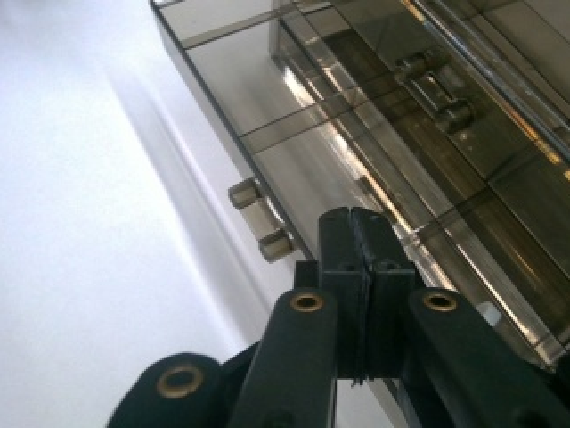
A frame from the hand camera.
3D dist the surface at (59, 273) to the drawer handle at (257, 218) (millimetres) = 101
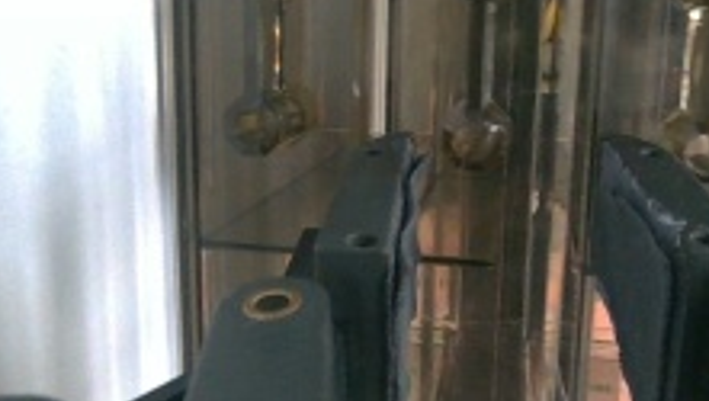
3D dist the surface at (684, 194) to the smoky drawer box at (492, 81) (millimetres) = 29
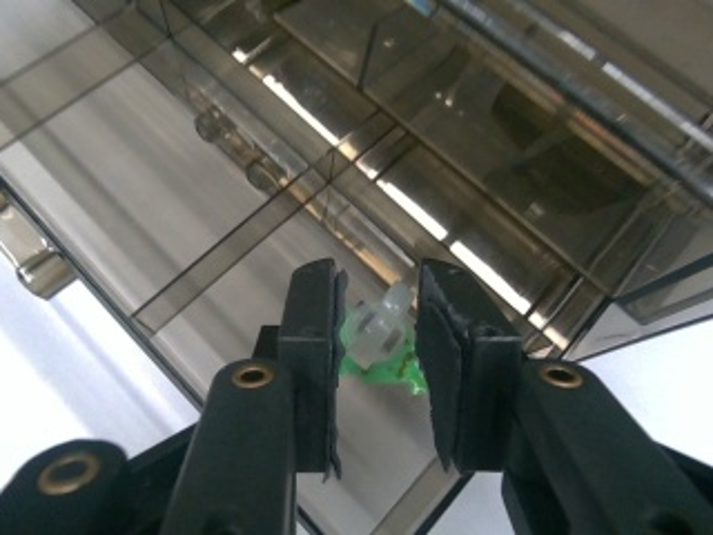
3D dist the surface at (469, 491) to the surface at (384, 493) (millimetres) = 27
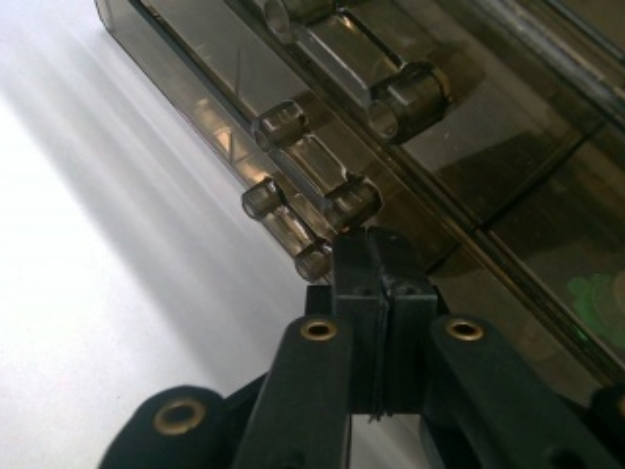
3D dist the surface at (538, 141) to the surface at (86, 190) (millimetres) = 135
